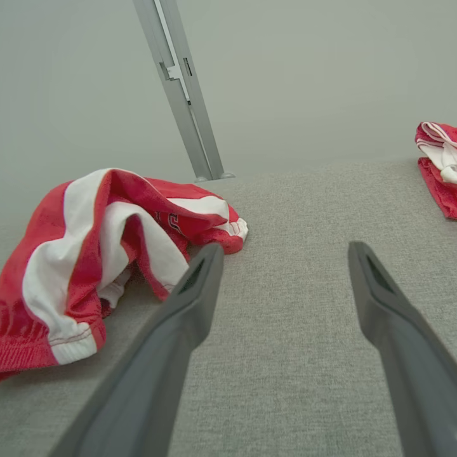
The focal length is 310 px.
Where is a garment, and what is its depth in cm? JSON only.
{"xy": [117, 223], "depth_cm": 19.2}
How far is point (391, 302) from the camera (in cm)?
8.2
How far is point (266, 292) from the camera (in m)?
0.233
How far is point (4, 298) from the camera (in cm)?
19.5
